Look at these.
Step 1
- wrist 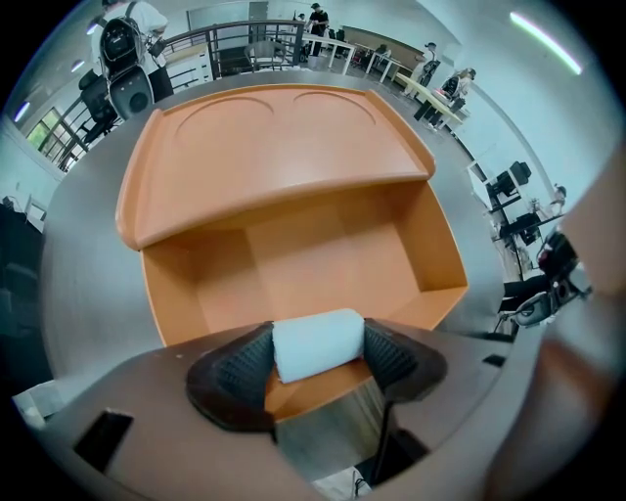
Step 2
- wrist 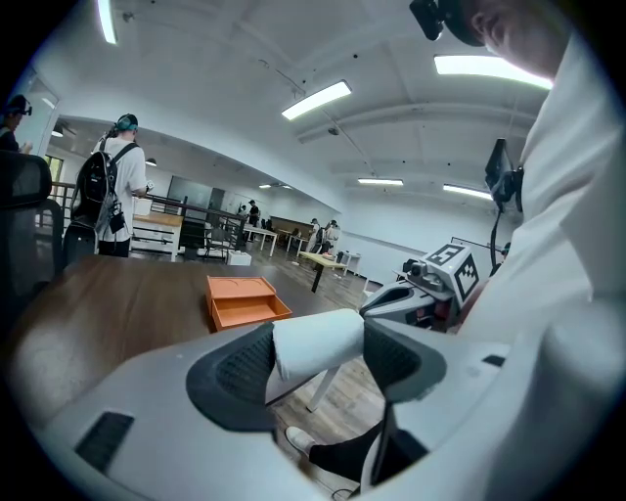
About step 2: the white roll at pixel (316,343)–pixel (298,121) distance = 421.7cm
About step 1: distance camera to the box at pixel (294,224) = 14.6cm
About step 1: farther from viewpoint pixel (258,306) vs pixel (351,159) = pixel (258,306)
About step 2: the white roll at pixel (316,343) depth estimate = 8.0cm
